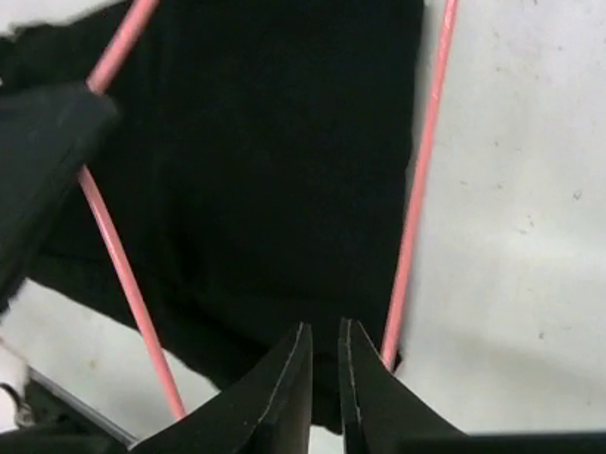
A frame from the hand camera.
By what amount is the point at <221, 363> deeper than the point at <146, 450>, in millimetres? around 248 millimetres
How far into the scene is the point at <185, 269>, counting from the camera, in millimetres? around 327 millimetres
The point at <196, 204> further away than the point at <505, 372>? yes
